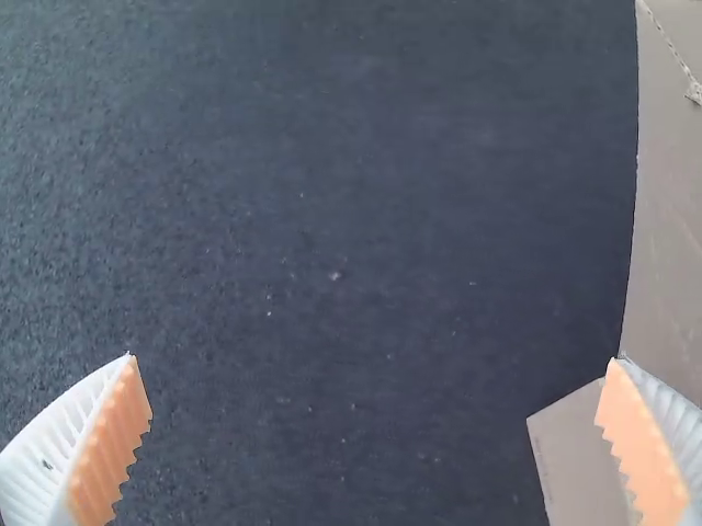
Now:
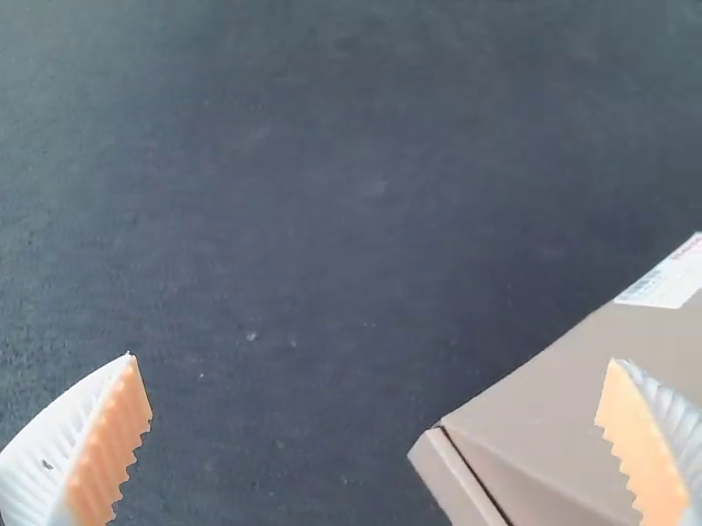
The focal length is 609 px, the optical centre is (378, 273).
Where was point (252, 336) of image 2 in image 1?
[335, 276]
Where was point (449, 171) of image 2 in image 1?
[562, 133]
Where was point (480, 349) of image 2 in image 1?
[584, 324]
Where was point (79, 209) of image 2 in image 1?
[146, 116]
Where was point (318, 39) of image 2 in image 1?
out of view
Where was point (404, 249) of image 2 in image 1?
[512, 205]
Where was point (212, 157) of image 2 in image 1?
[306, 79]
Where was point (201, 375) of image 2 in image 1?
[268, 313]
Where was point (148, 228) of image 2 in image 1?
[225, 144]
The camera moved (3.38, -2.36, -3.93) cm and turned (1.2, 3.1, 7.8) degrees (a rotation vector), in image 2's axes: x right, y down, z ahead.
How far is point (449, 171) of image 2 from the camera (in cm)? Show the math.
Same point in image 1: (562, 133)
Lens distortion: too large to triangulate
Depth by eye ~ 38.3 cm
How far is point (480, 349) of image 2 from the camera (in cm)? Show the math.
Same point in image 1: (584, 324)
Lens distortion: too large to triangulate
Depth by eye ~ 33.3 cm
